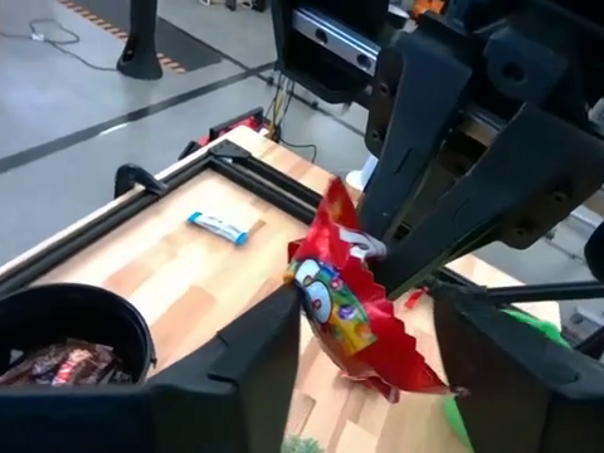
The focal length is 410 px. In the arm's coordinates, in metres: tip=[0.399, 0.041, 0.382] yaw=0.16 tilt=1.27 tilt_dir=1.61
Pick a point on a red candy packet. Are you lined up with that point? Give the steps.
Red candy packet: at (347, 308)
Where the gripper would land, going straight down: (369, 301)
Offset right in the image ≈ -0.009 m
Offset up in the image ≈ -0.010 m
Image right, in the arm's axes = (cos(yaw), sin(yaw)) = (cos(0.16), sin(0.16)) = (0.987, 0.159)
Image up, in the arm's axes = (-sin(yaw), cos(yaw)) = (-0.159, 0.987)
Move = offset right * image right + offset up * image up = -0.009 * (0.987, 0.159) + (-0.010) * (-0.159, 0.987) = (-0.007, -0.011) m
New position = tip + move = (0.399, 0.041) + (-0.007, -0.011) = (0.392, 0.030) m
Length of the move = sqrt((-0.007)^2 + (-0.011)^2) = 0.013 m
Lined up (within 0.02 m)? 0.013 < 0.02, so yes
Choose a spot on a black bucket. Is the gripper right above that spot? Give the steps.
Black bucket: at (45, 313)
Where the gripper would land, going straight down: (369, 301)
Offset right in the image ≈ -0.179 m
Offset up in the image ≈ 0.169 m, after correcting for the viewing angle (in raw pixels, the point is below the landing spot)
Image right, in the arm's axes = (cos(yaw), sin(yaw)) = (cos(0.16), sin(0.16)) = (0.987, 0.159)
Image up, in the arm's axes = (-sin(yaw), cos(yaw)) = (-0.159, 0.987)
Move = offset right * image right + offset up * image up = -0.179 * (0.987, 0.159) + 0.169 * (-0.159, 0.987) = (-0.204, 0.138) m
New position = tip + move = (0.399, 0.041) + (-0.204, 0.138) = (0.195, 0.179) m
Length of the move = sqrt((-0.204)^2 + 0.138^2) = 0.246 m
Lined up (within 0.02 m)? 0.246 >= 0.02, so no
